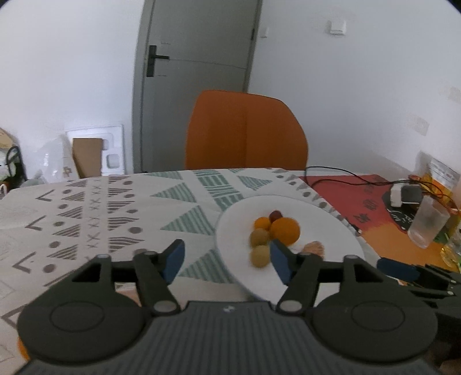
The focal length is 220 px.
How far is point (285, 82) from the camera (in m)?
1.195
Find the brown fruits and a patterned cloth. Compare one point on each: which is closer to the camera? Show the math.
Brown fruits: pixel (260, 255), depth ~ 24.7 cm
Patterned cloth: pixel (115, 208), depth ~ 31.1 cm
Comparison: 24.7 < 31.1
Answer: brown fruits
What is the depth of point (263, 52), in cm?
133.6
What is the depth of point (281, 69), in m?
1.201
